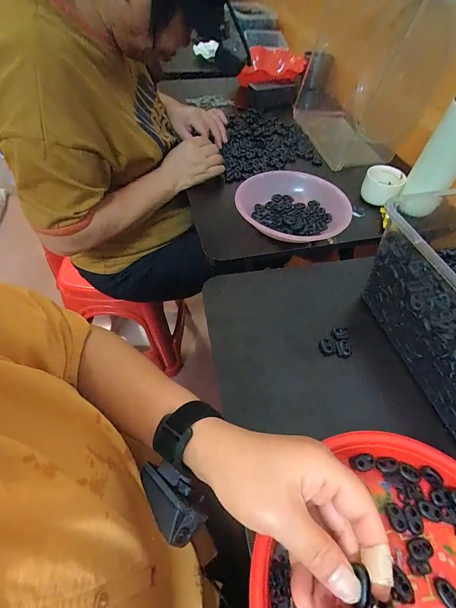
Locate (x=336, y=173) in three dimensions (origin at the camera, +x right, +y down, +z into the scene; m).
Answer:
(0.232, -0.280, 0.639)

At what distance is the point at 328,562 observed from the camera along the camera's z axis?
0.18m

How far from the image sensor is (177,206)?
1.987 feet

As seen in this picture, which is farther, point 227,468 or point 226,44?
point 226,44

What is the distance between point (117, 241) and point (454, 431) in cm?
59.7

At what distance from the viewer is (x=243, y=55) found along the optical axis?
55.8 cm

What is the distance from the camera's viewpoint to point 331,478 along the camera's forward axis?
19.7cm

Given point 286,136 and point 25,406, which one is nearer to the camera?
point 25,406

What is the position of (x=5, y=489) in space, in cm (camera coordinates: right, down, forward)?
(-12.5, 10.5, 16.9)

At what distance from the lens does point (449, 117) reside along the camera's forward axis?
0.43 metres

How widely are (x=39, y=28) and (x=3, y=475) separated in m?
0.50

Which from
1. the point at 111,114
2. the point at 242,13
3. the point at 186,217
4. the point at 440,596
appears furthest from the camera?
the point at 242,13

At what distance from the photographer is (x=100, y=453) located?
0.25m

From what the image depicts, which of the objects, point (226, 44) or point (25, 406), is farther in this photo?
point (226, 44)

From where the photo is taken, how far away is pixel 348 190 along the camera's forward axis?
0.61m

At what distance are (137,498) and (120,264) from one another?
463 mm

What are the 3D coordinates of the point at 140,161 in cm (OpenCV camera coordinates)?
(-15.5, -25.2, 52.8)

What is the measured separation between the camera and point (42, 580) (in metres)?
0.17

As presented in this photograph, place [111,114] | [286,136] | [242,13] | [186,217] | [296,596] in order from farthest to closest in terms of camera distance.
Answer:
1. [242,13]
2. [286,136]
3. [186,217]
4. [111,114]
5. [296,596]

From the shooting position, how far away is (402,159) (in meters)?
0.66

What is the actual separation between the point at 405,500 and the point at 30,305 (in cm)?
39.4

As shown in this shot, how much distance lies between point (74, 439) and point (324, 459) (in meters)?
0.19

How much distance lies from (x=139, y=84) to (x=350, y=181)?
1.489 ft
